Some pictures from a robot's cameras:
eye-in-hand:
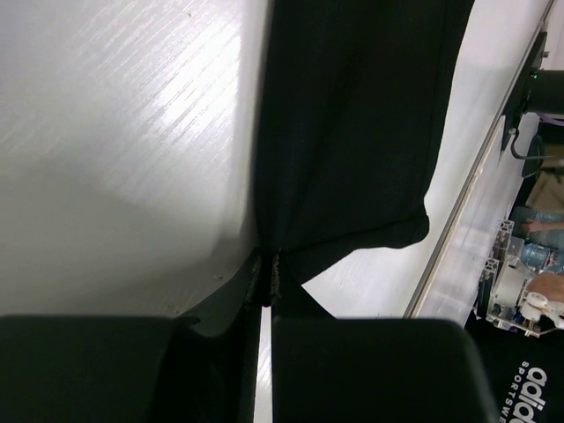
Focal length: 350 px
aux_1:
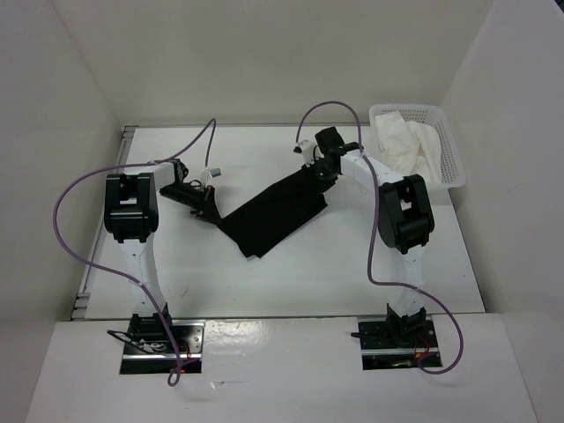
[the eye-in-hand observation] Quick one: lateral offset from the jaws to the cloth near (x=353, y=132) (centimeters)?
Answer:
right: 4.3 centimeters
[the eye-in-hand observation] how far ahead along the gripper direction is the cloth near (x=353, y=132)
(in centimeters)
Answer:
6.7 centimeters
